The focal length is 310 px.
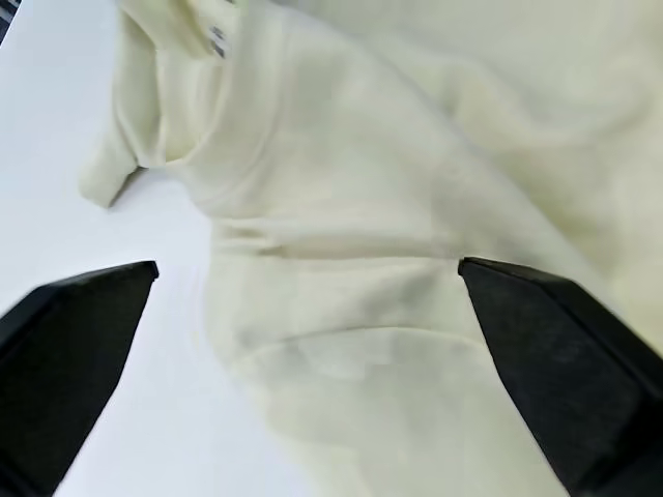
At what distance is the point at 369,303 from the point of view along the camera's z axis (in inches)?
4.56

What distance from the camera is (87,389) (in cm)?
6.9

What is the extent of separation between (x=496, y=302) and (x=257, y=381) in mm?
113

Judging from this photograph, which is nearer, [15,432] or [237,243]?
[15,432]

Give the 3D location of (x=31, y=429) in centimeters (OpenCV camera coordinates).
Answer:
(-5.4, 3.0, 5.5)

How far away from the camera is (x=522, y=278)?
70 millimetres

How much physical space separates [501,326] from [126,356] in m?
0.10

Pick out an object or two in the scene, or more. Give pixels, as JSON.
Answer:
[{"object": "cloth", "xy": [363, 156]}]

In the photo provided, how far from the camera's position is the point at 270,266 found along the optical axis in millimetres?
140

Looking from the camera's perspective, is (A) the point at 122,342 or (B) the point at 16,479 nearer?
(B) the point at 16,479

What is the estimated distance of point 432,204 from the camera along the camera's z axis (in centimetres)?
10.7

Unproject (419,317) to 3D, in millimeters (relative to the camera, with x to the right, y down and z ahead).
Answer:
(31, 19, 112)

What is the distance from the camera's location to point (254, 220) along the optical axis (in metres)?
0.14

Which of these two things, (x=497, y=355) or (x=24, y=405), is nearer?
(x=24, y=405)

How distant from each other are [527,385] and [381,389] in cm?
6.2

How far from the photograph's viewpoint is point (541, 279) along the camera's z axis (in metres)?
0.07

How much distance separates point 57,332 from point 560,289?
0.10m

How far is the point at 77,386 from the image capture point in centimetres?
6.6
